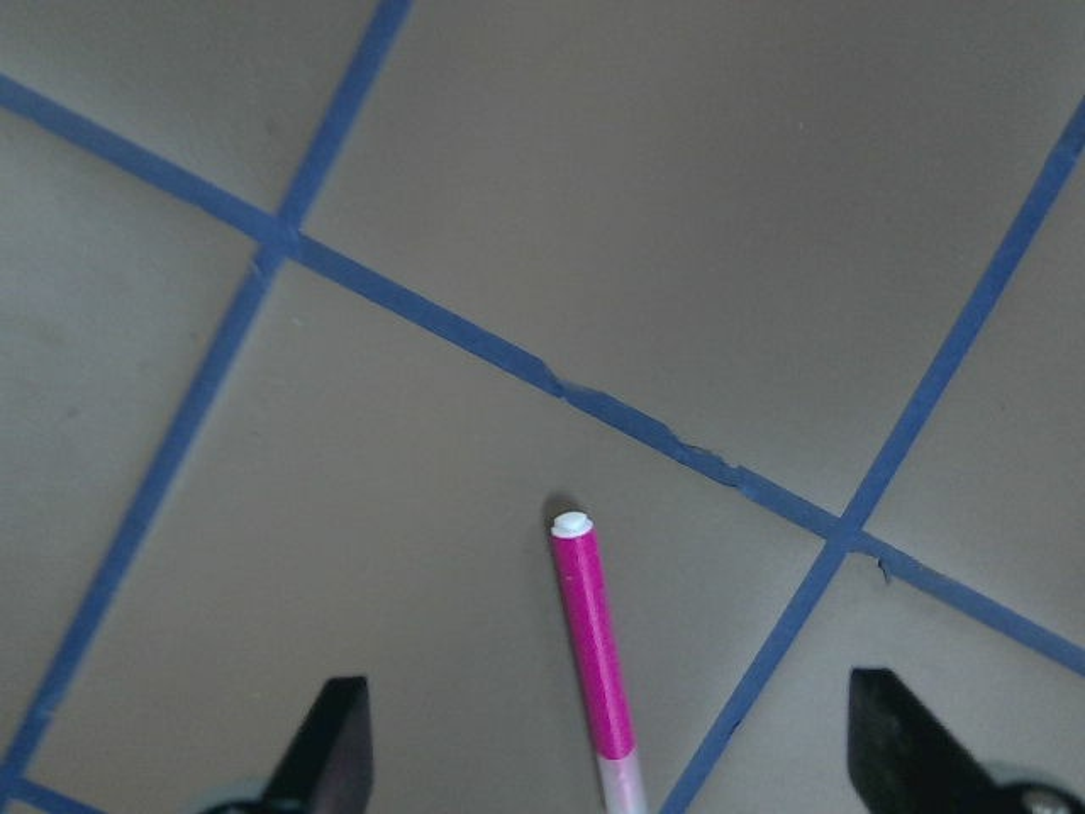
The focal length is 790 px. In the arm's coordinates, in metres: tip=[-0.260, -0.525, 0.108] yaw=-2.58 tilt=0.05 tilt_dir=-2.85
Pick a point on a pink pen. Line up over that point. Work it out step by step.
Pink pen: pixel (573, 533)
Where the gripper would land: (560, 517)
Error right in the image ≈ 0.004 m
Error up in the image ≈ -0.005 m
Image right, in the arm's axes = (cos(yaw), sin(yaw)) = (cos(-2.58), sin(-2.58)) = (-0.846, -0.533)
Image up, in the arm's axes = (-sin(yaw), cos(yaw)) = (0.533, -0.846)
Move = error right × image right + error up × image up = 0.004 × (-0.846, -0.533) + (-0.005) × (0.533, -0.846) = (-0.006, 0.002) m
New position = tip + move = (-0.260, -0.525) + (-0.006, 0.002) = (-0.266, -0.523) m
Distance to move = √((-0.006)² + 0.002²) = 0.006 m
Lined up to begin with (within 0.02 m)? 0.006 < 0.02, so yes
